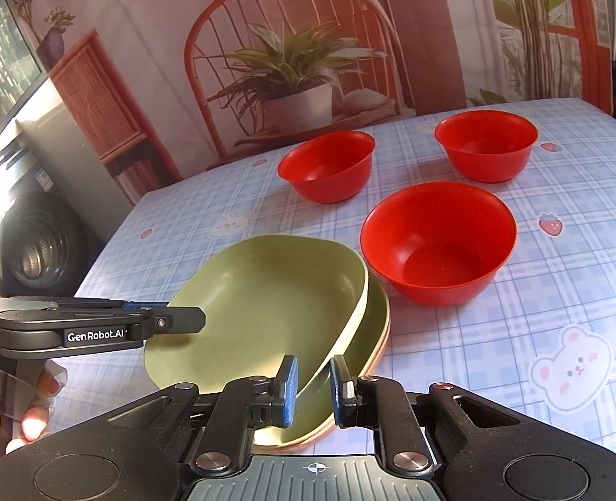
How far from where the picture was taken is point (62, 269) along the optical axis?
3.810 ft

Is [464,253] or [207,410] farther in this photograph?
[464,253]

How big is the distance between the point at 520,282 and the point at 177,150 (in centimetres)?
72.7

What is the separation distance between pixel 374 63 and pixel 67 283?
4.523ft

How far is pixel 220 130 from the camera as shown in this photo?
2.259 feet

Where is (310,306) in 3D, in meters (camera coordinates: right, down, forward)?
(0.002, 0.035, 0.207)

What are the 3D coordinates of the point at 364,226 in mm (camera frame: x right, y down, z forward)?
(45, -20, 268)

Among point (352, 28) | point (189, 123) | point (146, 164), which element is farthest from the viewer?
point (146, 164)

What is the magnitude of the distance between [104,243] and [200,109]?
118.6cm

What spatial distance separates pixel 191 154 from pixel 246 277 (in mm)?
584

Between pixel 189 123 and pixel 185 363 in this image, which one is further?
pixel 189 123

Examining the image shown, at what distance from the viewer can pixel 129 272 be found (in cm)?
45.9

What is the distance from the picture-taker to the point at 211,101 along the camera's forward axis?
2.095ft

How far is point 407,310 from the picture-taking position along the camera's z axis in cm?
25.4

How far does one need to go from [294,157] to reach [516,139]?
275 mm

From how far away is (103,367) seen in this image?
32.9 centimetres

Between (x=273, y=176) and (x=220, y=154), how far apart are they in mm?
290

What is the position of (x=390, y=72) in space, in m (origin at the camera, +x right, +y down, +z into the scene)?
(0.158, -0.351, 0.579)

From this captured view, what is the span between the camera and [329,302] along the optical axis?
0.202 metres

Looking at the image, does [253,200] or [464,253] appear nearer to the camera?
[464,253]

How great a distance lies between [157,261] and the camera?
44.9cm

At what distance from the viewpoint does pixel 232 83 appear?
1.995 ft

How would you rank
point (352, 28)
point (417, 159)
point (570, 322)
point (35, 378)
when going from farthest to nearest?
point (352, 28), point (417, 159), point (570, 322), point (35, 378)
